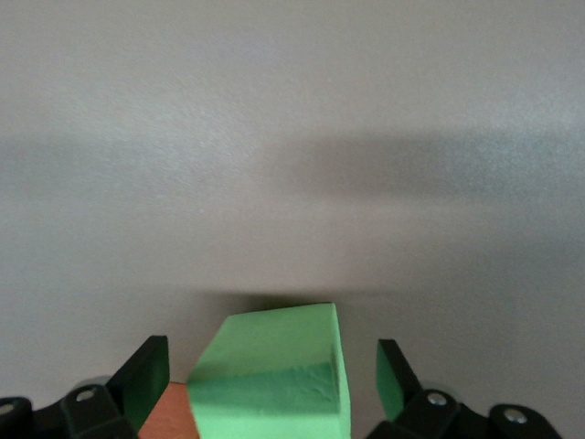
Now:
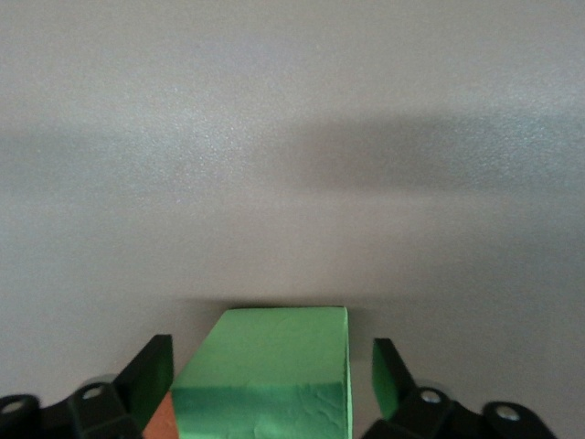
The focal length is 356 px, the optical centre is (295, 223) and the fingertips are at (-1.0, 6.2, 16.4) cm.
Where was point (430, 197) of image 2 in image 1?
[425, 210]
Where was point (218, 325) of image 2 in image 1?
[224, 325]
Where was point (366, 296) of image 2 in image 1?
[367, 297]
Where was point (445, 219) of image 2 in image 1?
[437, 230]
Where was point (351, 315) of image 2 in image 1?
[351, 313]
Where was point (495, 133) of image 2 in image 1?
[481, 156]
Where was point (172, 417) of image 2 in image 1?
[189, 406]
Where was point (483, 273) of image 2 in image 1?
[470, 278]
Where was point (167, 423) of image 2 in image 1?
[186, 412]
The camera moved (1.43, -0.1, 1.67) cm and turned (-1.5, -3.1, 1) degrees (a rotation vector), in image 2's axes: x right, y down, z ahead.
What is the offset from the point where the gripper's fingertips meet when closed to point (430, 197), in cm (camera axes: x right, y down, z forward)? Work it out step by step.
Match in image 1: (425, 210)
Lens distortion: small
Corrected for the turn = (425, 210) rotated by (1.5, 3.1, -1) degrees = (447, 198)
Parallax in x = 447 - 430 = 17 px
Pixels from centre = 447 - 295 = 152 px
Depth = (focal length * move right - pixels from centre * move ahead) / parallax = (356 * 1.43 - 152 * 1.67) / 17 = (509.08 - 253.84) / 17 = 255.24 / 17 = 15.0 cm
Right of the camera = (x - centre x) * depth / focal length = (430 - 295) * 15.0 / 356 = 5.7 cm
Down from the camera = (y - centre y) * depth / focal length = (197 - 223) * 15.0 / 356 = -1.1 cm
From the fingertips = (right, down, depth) - fingertips = (5.7, -1.1, 15.0) - (-1.0, 6.2, 16.4) = (6.7, -7.3, -1.4) cm
Would the fingertips close on that exact spot? no
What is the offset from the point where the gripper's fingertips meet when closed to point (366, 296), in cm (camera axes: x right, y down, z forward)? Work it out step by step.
Match in image 1: (367, 297)
Lens distortion: small
Corrected for the turn = (367, 297) rotated by (1.5, 3.1, -1) degrees = (388, 287)
Parallax in x = 388 - 366 = 22 px
Pixels from centre = 388 - 295 = 93 px
Depth = (focal length * move right - pixels from centre * move ahead) / parallax = (356 * 1.43 - 93 * 1.67) / 22 = (509.08 - 155.31) / 22 = 353.77 / 22 = 16.1 cm
Right of the camera = (x - centre x) * depth / focal length = (366 - 295) * 16.1 / 356 = 3.2 cm
Down from the camera = (y - centre y) * depth / focal length = (296 - 223) * 16.1 / 356 = 3.3 cm
From the fingertips = (right, down, depth) - fingertips = (3.2, 3.3, 16.1) - (-1.0, 6.2, 16.4) = (4.2, -2.9, -0.3) cm
Would the fingertips close on that exact spot? no
